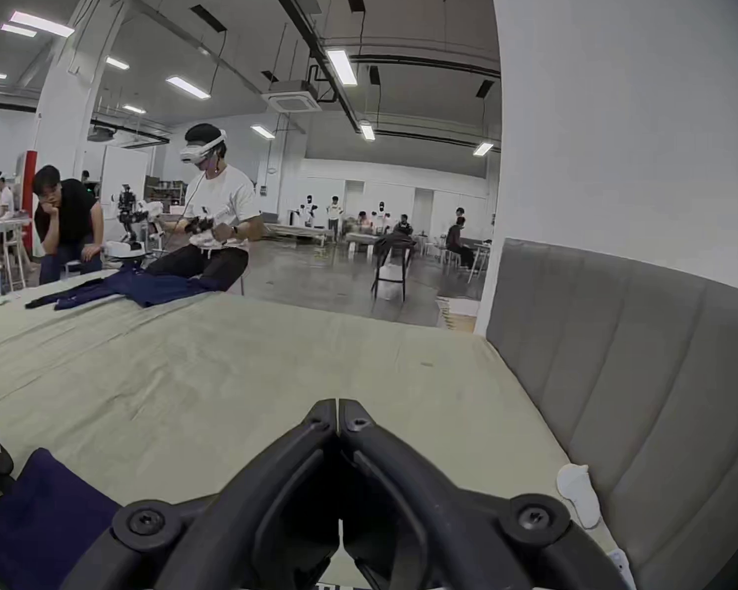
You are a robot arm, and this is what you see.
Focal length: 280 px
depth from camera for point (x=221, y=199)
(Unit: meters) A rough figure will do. around 1.31 m
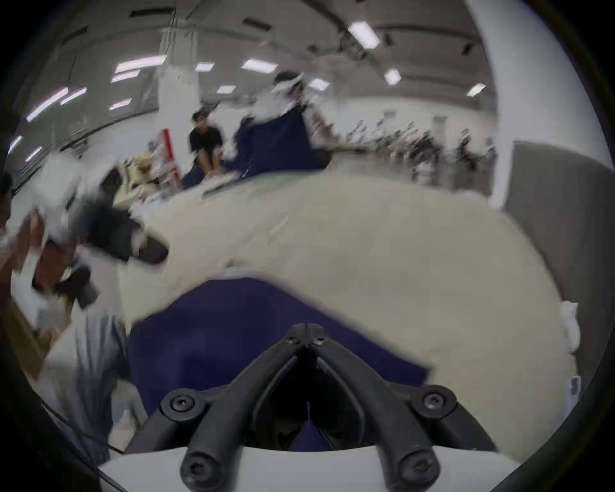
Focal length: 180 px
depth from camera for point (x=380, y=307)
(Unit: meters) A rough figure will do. around 0.24 m
